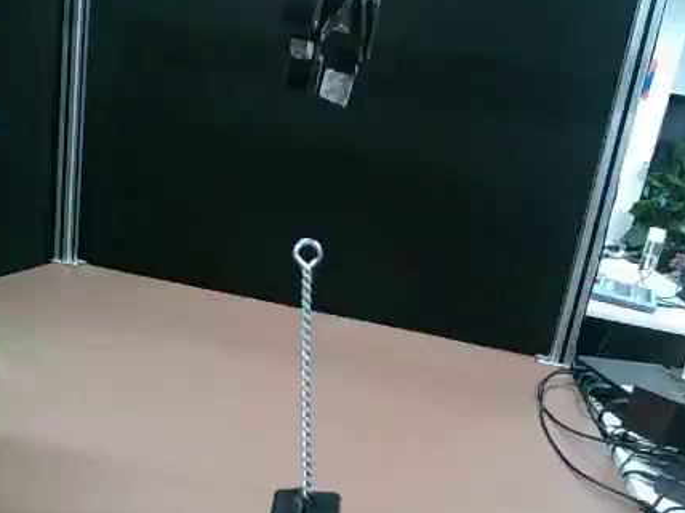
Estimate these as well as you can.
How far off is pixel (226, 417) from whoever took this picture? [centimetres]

About 82.5cm.

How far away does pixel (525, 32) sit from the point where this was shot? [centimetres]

It's about 121.8cm away.

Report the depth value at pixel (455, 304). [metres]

I'd estimate 1.320m.

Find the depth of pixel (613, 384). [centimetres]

I'd say 107.8cm.

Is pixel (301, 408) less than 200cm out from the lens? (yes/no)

yes

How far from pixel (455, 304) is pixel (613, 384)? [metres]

It comes to 0.362m.

